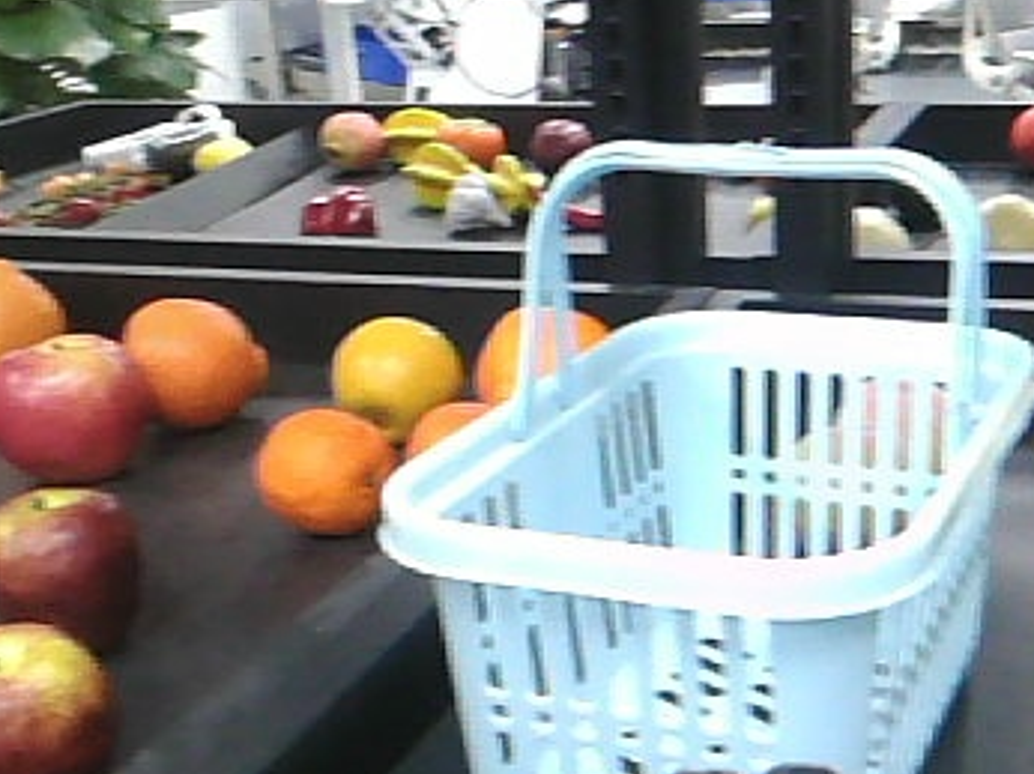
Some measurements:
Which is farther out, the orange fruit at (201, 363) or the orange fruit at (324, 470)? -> the orange fruit at (201, 363)
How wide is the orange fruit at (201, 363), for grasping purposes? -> 74 mm
